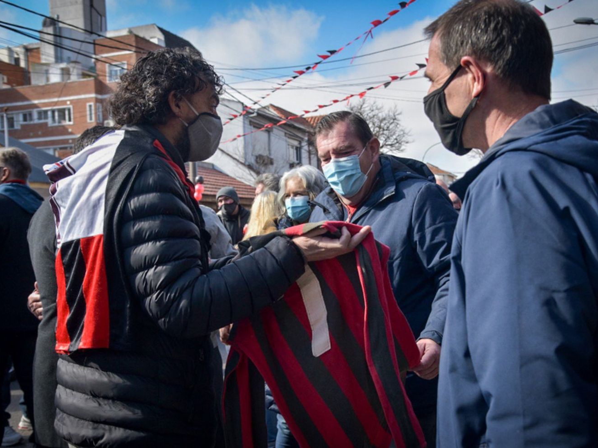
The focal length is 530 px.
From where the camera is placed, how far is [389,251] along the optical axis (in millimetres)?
2065

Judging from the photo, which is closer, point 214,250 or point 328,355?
point 328,355

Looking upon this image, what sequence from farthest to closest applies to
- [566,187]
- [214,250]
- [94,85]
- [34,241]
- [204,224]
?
[94,85], [214,250], [34,241], [204,224], [566,187]

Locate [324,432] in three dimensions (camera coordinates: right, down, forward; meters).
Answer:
(0.10, 0.78, 1.97)

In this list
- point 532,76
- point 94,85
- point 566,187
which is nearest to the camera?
point 566,187

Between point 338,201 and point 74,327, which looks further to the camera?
point 338,201

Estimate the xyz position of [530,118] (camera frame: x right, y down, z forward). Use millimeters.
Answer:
(543, -249, 1226)

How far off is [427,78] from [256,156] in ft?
95.4

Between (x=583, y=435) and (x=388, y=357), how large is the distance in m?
0.87

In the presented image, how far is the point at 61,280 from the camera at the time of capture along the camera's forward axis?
1892 mm

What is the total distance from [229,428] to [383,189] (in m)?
1.30

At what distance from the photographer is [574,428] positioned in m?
0.99

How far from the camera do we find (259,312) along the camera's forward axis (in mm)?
2050

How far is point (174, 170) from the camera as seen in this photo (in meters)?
1.89

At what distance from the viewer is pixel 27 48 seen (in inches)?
1962

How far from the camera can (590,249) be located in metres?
1.04

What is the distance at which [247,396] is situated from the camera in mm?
2034

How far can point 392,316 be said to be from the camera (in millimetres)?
1980

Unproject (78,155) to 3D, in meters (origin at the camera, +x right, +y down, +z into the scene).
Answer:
(-0.77, -0.24, 1.87)

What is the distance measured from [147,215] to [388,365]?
0.97 meters

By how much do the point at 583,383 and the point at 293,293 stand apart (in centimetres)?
118

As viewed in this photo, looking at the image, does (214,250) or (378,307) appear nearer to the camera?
(378,307)

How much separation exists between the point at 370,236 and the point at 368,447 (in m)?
0.81
